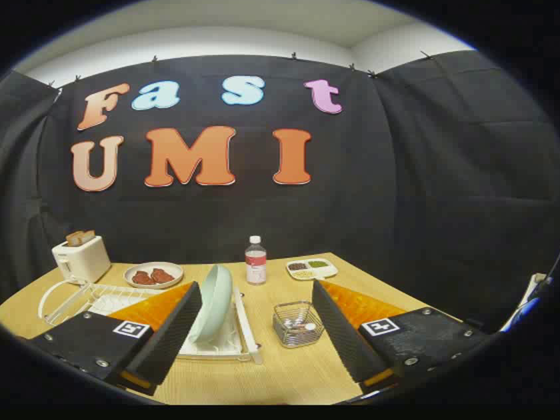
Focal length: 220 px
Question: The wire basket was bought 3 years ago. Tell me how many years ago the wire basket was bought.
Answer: The wire basket was bought 3 years ago.

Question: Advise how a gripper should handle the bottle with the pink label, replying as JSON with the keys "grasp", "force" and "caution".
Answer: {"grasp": "close the jaws around the sides of the body", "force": "gentle but firm", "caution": "keep it upright and avoid squeezing hard enough to dent it"}

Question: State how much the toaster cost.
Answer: The photo can't show what the toaster cost, so I can't tell.

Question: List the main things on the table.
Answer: Toaster, plate of food, rack, pale green dish, bottle, sectioned tray, wire basket

Question: Estimate the real-world distance between the bottle at pixel (255, 261) and the white toaster at pixel (81, 258).
Answer: distance from the bottle at pixel (255, 261) to the white toaster at pixel (81, 258) is roughly 52.7 cm

Question: How much distance separates the camera from the spot at (417, 130)?
Answer: In camera coordinates, the spot at (417, 130) has a depth of 76.1 cm.

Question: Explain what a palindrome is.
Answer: A palindrome is a word or phrase that reads the same forwards and backwards, such as "level".

Question: For this image, determine the depth of the bottle at pixel (255, 261).
Answer: The distance from the camera to the bottle at pixel (255, 261) is 59.3 cm.

Question: If I drew a straight line from the white dish rack at pixel (111, 298) to the sectioned tray at pixel (311, 269), how long would it be?
Answer: The segment joining the white dish rack at pixel (111, 298) and the sectioned tray at pixel (311, 269) has a length of 63.5 cm.

